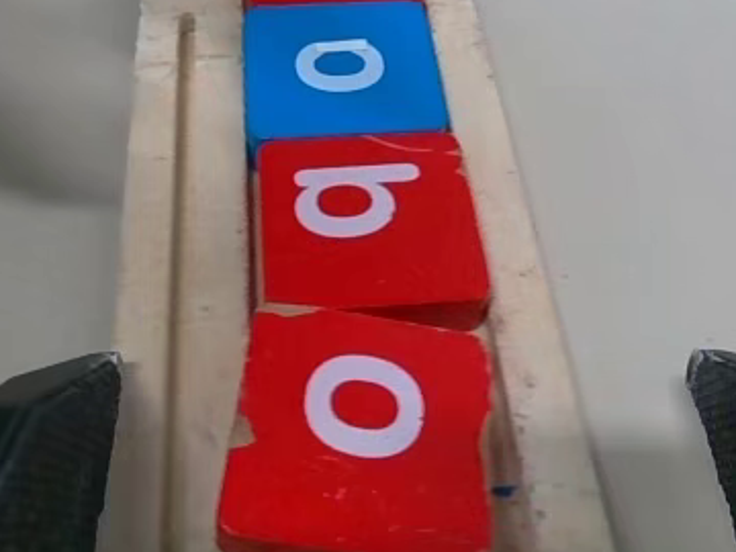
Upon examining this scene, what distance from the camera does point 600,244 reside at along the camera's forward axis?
129 mm

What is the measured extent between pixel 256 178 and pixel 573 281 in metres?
0.05

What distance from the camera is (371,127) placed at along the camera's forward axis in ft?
0.41

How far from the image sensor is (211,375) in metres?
0.11

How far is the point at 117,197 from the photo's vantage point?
0.431 feet

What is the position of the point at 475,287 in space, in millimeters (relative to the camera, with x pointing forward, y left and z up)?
(108, -14, -2)

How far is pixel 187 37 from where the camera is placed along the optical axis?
0.14m

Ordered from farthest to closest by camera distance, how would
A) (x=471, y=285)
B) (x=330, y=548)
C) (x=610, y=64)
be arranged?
1. (x=610, y=64)
2. (x=471, y=285)
3. (x=330, y=548)

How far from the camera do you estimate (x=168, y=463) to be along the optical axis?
98mm

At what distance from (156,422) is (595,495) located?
0.06 meters

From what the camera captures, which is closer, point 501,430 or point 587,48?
point 501,430

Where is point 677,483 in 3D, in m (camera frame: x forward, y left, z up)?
(0.106, -0.040, -0.027)

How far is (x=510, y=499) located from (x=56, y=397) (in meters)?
0.06

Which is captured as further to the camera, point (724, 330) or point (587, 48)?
point (587, 48)

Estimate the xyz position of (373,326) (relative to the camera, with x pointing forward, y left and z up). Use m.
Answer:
(0.102, -0.001, -0.006)

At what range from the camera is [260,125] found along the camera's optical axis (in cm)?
12.4

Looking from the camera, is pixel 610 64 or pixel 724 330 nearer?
pixel 724 330

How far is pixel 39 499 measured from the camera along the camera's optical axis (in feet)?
0.23

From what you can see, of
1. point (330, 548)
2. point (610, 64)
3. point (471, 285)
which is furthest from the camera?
point (610, 64)

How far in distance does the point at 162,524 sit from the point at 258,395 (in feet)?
0.06

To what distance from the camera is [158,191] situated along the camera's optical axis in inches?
4.87

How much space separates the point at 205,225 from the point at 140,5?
0.211 ft

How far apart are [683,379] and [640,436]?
0.01 m
